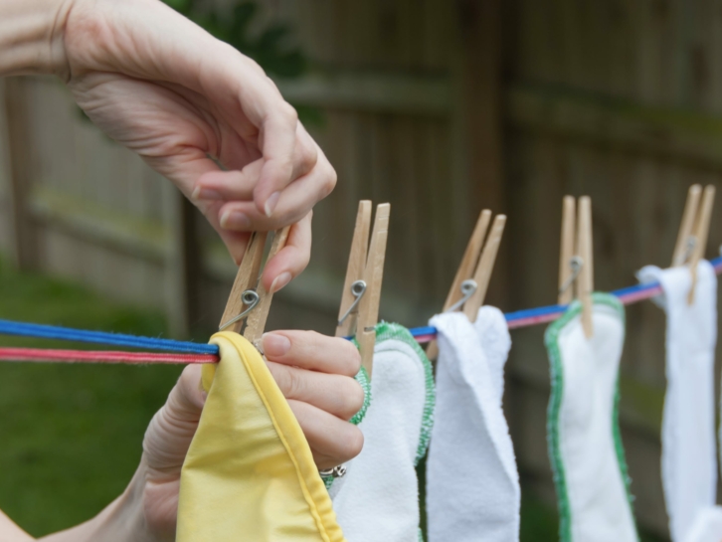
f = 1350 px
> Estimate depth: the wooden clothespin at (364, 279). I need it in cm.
59.0 centimeters
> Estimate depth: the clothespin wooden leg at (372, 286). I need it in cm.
58.9 centimeters
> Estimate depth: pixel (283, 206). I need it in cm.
52.0 centimeters
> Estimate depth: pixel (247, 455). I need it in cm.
52.8 centimeters
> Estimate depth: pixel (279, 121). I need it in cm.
51.4 centimeters
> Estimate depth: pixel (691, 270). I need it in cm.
77.7 centimeters
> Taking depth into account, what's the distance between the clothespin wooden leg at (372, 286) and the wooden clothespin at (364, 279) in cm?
0.5 centimeters
